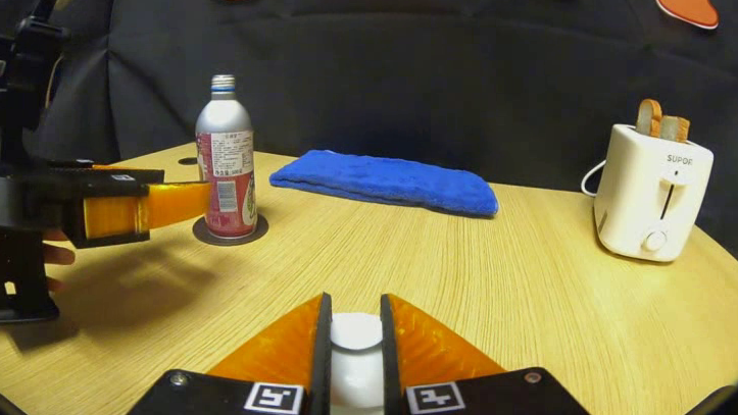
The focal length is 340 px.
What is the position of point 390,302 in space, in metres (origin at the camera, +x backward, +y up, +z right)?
(-0.151, -0.052, 0.011)

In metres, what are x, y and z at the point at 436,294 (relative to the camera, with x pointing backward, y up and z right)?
(-0.296, -0.095, 0.064)

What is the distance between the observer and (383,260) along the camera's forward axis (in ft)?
1.151

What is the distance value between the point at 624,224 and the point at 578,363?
0.215 m

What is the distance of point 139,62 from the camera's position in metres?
0.666

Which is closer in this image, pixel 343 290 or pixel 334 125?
pixel 343 290

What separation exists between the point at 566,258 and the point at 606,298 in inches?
3.57

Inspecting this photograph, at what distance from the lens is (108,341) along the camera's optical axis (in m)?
0.179

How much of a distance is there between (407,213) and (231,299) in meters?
0.283

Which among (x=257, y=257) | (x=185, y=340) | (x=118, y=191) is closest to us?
(x=118, y=191)

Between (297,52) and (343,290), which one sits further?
(297,52)

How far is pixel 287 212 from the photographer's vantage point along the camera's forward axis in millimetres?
447

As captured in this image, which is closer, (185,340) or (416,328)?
(416,328)

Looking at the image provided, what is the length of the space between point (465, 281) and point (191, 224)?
336mm

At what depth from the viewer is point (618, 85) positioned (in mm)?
382

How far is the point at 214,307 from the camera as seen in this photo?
9.84 inches

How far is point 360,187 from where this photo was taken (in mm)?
500

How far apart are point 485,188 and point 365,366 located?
0.447 m

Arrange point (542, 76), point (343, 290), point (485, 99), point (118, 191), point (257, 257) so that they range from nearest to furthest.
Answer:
point (118, 191) < point (343, 290) < point (257, 257) < point (542, 76) < point (485, 99)

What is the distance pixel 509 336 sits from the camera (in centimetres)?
23.6

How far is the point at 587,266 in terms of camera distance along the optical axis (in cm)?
31.9

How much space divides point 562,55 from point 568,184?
26.4 centimetres

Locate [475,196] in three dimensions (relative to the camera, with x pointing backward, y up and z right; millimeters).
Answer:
(-479, 16, 162)
